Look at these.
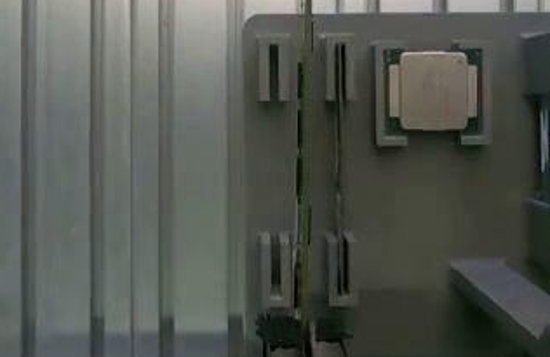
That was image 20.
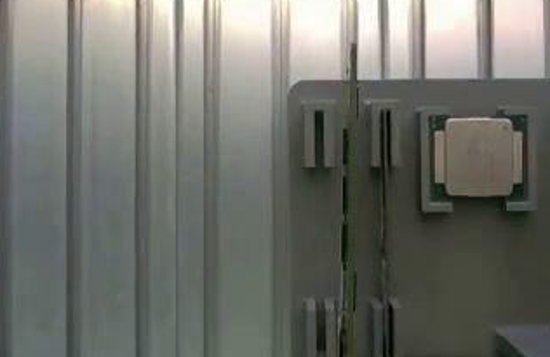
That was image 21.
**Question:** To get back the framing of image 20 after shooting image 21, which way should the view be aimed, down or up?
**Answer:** down

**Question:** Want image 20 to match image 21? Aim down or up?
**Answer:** up

